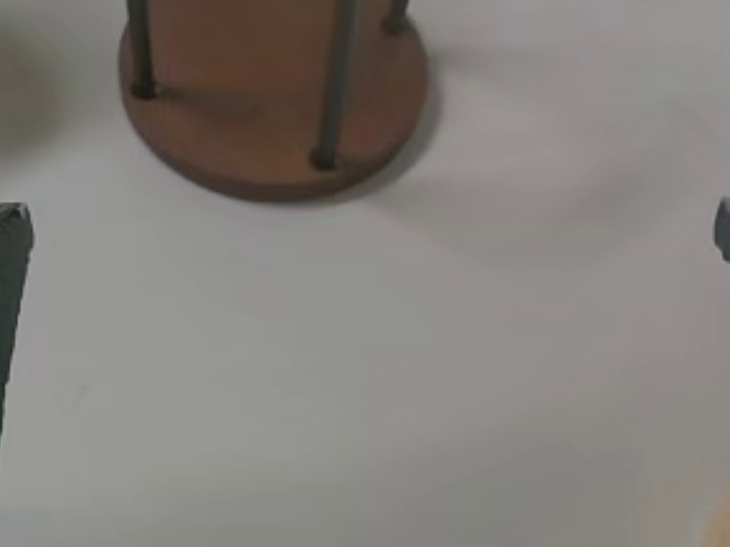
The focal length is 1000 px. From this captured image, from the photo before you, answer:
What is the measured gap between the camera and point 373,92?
0.325m

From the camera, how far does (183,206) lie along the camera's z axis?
30.5 centimetres

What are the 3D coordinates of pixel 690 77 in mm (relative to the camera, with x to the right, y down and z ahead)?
(114, -69, 354)

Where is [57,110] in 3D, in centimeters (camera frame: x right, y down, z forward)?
(-10.0, -5.3, 31.5)

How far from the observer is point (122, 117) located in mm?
317

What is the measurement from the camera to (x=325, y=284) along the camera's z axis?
0.298m

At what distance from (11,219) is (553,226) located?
9.53 inches

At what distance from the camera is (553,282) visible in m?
0.308

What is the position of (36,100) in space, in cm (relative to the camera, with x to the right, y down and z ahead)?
(-10.7, -5.6, 31.6)

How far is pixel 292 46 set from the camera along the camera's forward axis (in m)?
0.330

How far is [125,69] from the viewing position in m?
0.320

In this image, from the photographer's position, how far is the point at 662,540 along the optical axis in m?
0.277

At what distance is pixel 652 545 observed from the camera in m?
0.276
